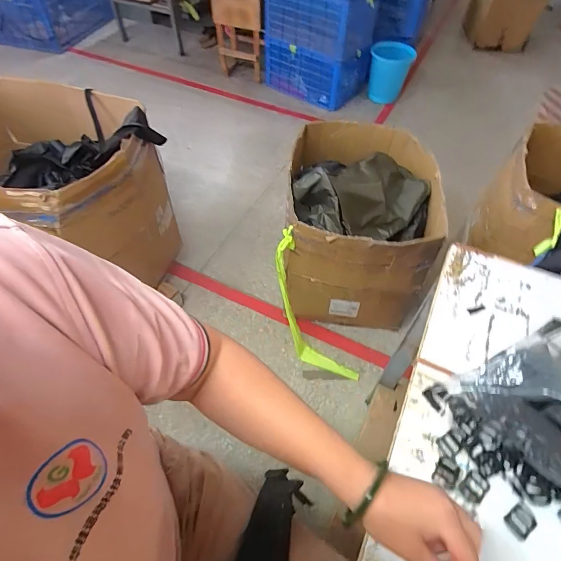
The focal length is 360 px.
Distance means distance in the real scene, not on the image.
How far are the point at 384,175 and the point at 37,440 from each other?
4.031 feet

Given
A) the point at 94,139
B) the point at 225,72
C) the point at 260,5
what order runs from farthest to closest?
the point at 225,72 → the point at 260,5 → the point at 94,139

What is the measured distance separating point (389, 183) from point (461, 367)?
0.833 meters

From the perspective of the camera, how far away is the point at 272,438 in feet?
1.224

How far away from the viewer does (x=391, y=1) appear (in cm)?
202.2

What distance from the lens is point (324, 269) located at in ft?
3.697

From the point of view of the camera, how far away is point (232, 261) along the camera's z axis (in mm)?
1515

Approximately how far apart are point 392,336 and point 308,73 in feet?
5.441

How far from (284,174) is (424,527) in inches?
70.67

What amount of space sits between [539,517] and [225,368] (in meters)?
0.401

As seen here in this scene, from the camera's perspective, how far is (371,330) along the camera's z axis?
1.408 metres

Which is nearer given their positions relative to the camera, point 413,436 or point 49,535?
point 49,535

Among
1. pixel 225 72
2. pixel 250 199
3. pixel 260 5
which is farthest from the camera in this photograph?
pixel 225 72

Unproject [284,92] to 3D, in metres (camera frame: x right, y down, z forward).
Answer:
(0.025, -1.222, 2.367)

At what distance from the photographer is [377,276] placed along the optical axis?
3.616 ft

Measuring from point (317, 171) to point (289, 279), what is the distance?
14.97 inches

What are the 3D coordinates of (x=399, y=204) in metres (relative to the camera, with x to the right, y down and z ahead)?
(0.396, -0.254, 1.212)

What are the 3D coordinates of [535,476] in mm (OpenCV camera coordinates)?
(310, 238, 443)

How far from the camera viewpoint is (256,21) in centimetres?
219.7

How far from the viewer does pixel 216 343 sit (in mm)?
383

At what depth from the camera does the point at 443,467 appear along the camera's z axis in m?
0.455

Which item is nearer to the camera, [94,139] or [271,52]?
[94,139]

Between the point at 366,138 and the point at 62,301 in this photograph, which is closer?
the point at 62,301
